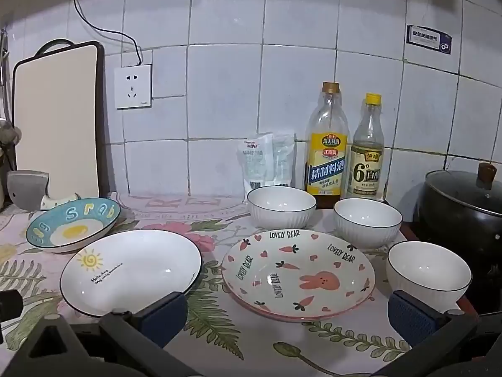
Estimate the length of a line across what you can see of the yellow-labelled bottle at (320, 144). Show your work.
True size ≈ 7.7 cm
Edges: (307, 144), (345, 146)
Size in the image = √((345 - 307)² + (146 - 144)²) = 38 px
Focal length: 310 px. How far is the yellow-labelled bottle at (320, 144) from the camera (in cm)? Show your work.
Distance from the camera = focal length · true size / size in the image = 310 · 7.7 / 38 = 62.8 cm
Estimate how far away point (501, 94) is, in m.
0.618
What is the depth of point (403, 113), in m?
0.639
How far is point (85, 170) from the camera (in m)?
0.583
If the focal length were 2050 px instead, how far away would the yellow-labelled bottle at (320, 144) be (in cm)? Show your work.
Distance from the camera = focal length · true size / size in the image = 2050 · 7.7 / 38 = 415.4 cm
